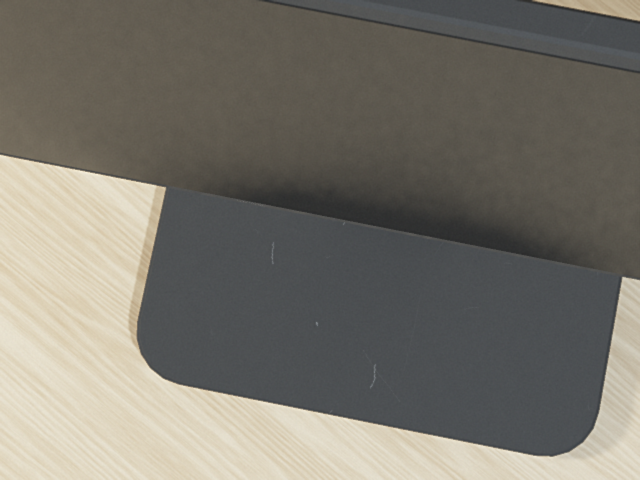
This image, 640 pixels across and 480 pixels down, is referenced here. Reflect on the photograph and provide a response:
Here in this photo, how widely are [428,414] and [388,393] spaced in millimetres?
21

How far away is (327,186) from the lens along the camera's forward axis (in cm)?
51.3

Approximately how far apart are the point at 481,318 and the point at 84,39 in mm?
341

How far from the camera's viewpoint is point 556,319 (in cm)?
66.0

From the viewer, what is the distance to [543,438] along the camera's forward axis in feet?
2.142

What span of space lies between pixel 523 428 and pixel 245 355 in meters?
0.133

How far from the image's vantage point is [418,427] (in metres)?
0.654

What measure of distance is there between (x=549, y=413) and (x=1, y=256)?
270mm

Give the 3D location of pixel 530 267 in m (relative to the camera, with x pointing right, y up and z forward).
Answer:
(0.099, -0.013, 0.663)

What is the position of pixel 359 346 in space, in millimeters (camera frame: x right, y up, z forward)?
(18, -50, 659)

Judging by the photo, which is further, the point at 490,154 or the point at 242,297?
the point at 242,297

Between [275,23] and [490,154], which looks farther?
[490,154]

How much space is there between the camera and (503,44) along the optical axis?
29.2cm

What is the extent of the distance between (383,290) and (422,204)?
15.6 cm

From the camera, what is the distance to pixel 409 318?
660 millimetres

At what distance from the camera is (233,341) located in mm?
659

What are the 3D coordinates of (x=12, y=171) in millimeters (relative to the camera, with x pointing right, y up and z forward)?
(-148, 33, 680)

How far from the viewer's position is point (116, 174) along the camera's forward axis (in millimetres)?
590

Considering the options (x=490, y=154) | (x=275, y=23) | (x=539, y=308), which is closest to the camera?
(x=275, y=23)

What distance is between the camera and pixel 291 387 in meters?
0.656

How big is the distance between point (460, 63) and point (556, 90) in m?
0.024

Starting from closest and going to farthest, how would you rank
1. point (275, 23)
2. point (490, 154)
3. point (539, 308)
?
point (275, 23) → point (490, 154) → point (539, 308)

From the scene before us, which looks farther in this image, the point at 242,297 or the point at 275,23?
the point at 242,297
